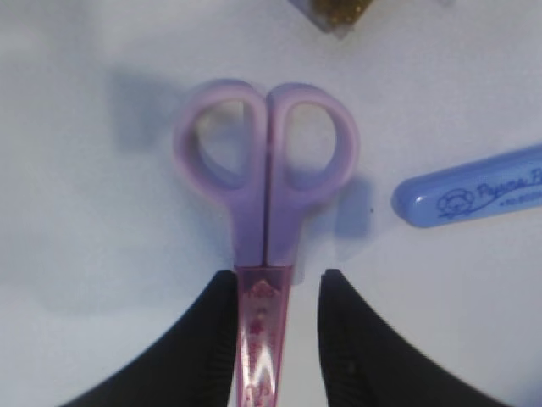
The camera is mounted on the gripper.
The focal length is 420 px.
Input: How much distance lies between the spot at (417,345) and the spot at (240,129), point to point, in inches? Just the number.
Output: 4.2
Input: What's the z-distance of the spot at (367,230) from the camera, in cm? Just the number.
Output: 13.8
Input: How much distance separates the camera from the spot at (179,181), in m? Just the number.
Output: 0.126
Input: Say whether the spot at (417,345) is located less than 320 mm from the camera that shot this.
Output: yes
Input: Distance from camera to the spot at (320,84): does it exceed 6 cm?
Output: yes
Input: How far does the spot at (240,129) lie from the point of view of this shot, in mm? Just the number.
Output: 121
